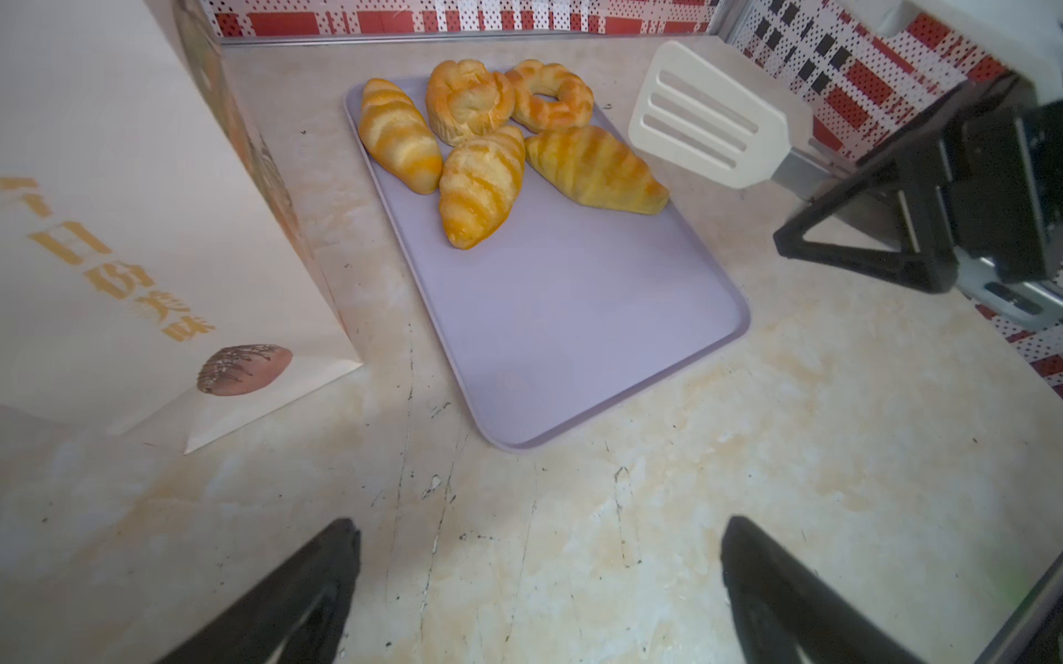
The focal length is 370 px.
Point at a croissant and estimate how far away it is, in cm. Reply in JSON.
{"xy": [400, 144], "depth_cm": 32.0}
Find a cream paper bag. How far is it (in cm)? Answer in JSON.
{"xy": [168, 319], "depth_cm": 15.2}
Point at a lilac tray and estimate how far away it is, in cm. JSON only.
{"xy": [588, 300], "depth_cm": 32.3}
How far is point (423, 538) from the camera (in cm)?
22.4
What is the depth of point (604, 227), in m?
0.367
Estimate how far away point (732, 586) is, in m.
0.089
